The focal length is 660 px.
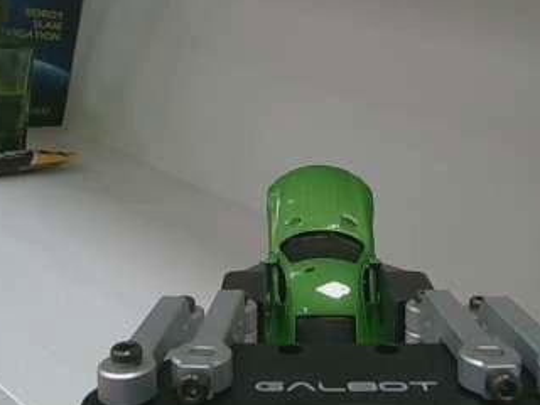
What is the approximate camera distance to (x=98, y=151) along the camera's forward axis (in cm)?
55.7

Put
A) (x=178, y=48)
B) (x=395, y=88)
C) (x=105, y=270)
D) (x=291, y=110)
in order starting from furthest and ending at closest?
1. (x=178, y=48)
2. (x=291, y=110)
3. (x=395, y=88)
4. (x=105, y=270)

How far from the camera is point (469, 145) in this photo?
374 millimetres

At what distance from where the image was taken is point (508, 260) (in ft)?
1.22

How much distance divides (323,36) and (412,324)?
0.924 ft

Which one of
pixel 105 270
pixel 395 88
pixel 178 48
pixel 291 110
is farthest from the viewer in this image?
pixel 178 48

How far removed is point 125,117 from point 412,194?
0.27 m

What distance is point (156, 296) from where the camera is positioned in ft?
1.13

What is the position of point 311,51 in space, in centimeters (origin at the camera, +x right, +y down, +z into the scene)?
(2.7, -10.0, 43.0)

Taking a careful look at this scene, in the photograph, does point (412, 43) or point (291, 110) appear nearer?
point (412, 43)

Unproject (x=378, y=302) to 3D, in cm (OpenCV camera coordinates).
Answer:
(3.3, 3.0, 20.2)

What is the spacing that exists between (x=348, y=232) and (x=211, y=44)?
29.9 centimetres

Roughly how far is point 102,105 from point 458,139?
32.2cm

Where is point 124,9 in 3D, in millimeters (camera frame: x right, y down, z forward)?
(-121, -160, 536)

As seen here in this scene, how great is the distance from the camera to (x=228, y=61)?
18.72 inches

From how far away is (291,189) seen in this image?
234 mm

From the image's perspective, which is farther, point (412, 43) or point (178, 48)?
point (178, 48)

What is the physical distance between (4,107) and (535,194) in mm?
358

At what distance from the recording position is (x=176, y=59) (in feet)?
1.66

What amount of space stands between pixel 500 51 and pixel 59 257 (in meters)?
0.27

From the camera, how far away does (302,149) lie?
447 mm

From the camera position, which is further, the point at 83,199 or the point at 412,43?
the point at 83,199

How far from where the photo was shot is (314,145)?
0.44 m
